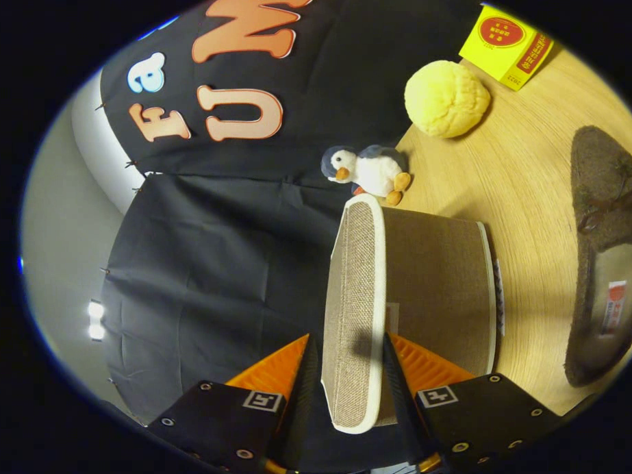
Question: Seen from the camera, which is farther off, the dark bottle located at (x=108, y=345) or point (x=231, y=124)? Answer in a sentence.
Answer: I don't see the dark bottle anywhere in the frame.

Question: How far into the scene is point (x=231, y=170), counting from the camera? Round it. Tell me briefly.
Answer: Depth: 106 centimetres.

